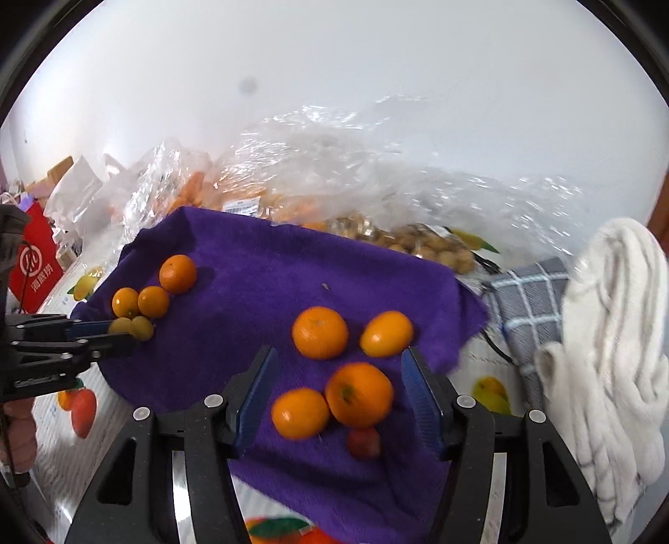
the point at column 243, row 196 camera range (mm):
283
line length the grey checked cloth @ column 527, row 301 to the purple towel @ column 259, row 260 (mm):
269
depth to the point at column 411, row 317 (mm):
214
